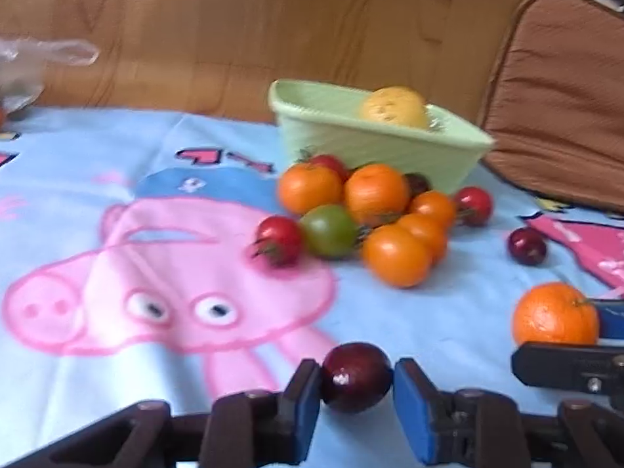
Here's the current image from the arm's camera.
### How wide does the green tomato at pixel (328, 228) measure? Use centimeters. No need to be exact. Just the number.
3

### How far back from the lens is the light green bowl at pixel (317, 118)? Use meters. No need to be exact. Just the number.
0.31

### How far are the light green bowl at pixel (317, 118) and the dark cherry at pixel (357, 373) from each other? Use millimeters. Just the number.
212

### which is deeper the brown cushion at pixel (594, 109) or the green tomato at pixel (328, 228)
brown cushion

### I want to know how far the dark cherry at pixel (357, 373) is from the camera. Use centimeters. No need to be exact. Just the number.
15

